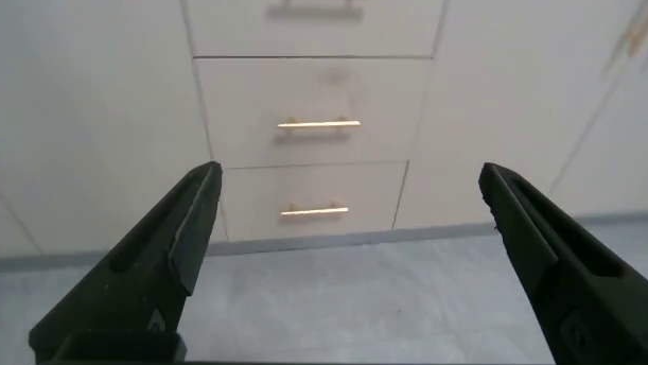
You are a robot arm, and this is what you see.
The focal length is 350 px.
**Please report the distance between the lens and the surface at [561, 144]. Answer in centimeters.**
roughly 85.5 centimeters

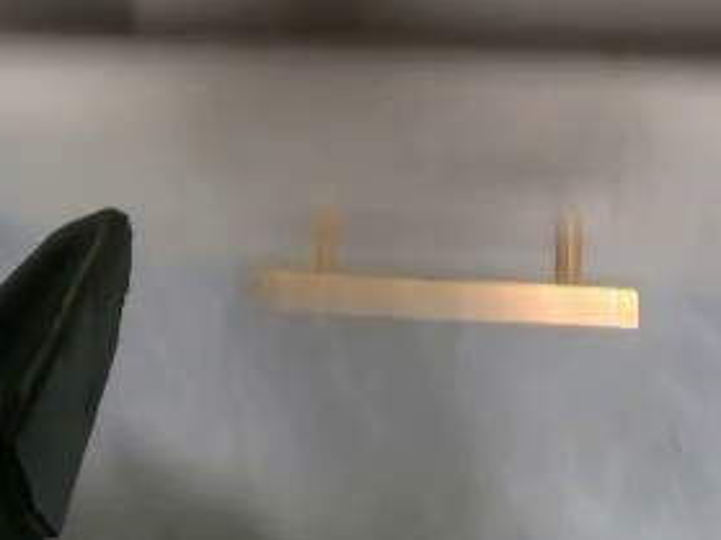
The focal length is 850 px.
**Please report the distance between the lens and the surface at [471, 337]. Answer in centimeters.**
roughly 74.2 centimeters

